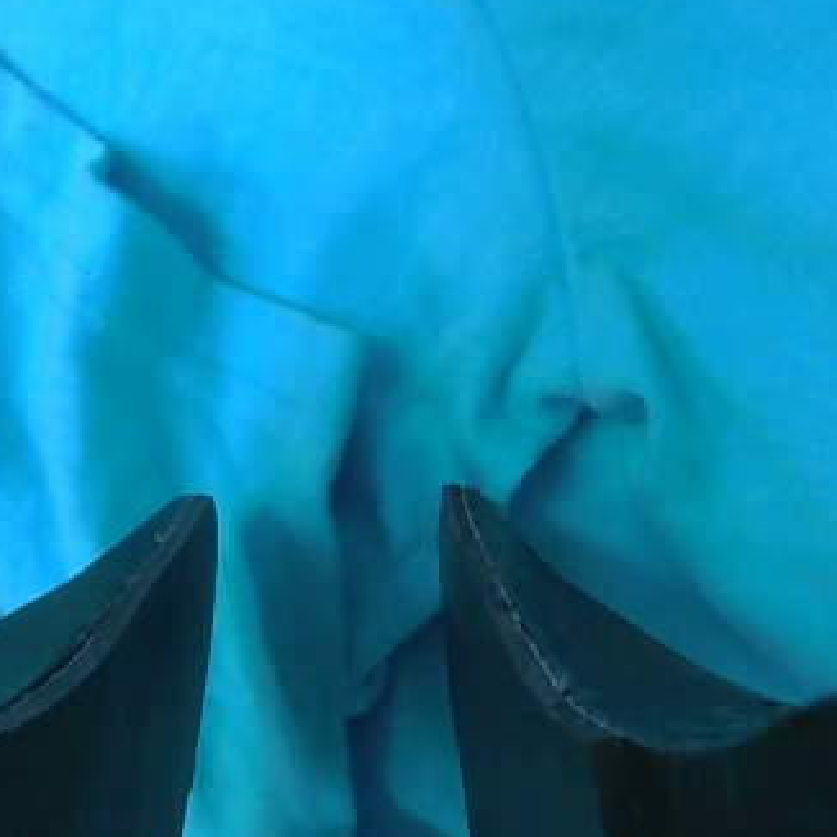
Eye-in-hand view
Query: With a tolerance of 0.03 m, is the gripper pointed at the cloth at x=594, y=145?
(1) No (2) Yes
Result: 1
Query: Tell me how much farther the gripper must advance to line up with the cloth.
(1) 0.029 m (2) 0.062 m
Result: 1
